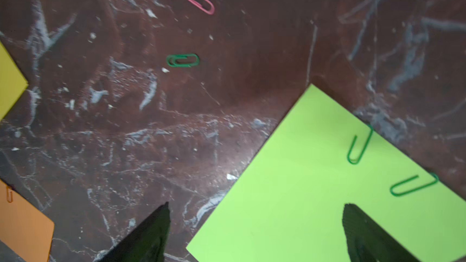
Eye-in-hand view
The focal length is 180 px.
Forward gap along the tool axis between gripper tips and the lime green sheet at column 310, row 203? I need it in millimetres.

38

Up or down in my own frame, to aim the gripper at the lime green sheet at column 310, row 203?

down

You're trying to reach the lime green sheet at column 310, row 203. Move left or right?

right

